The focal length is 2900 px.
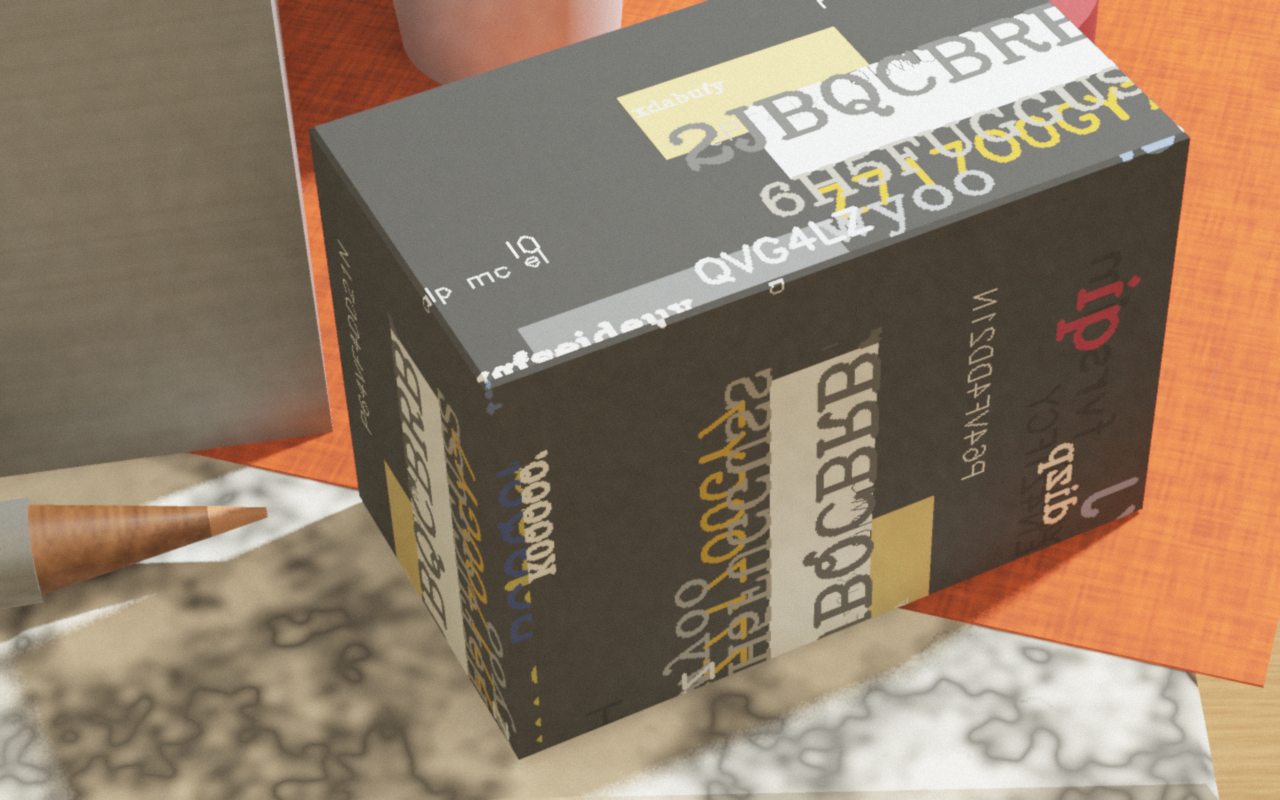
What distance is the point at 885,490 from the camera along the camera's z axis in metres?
0.469

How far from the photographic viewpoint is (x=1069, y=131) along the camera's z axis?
449mm

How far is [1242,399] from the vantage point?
1.726ft

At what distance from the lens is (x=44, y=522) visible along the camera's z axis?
0.490 m

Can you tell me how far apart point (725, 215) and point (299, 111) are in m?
0.181

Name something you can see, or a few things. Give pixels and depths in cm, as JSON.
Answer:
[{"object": "box", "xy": [744, 331], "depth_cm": 43.0}]

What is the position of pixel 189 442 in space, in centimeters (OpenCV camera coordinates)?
(-8.1, 0.8, 52.3)

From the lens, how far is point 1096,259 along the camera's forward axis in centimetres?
45.7

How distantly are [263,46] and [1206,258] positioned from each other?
0.193m

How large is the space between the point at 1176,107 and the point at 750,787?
0.195 m

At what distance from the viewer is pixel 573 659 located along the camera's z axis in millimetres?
460

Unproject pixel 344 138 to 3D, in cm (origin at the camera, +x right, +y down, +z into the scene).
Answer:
(-4.6, -4.1, 45.3)

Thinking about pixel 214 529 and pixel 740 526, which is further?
pixel 214 529

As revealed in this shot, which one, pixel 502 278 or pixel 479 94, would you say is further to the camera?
pixel 479 94

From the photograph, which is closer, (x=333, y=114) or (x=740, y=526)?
(x=740, y=526)

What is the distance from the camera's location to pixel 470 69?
1.945 feet

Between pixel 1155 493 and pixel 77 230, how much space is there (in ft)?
0.629

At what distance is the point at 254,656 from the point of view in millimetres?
489
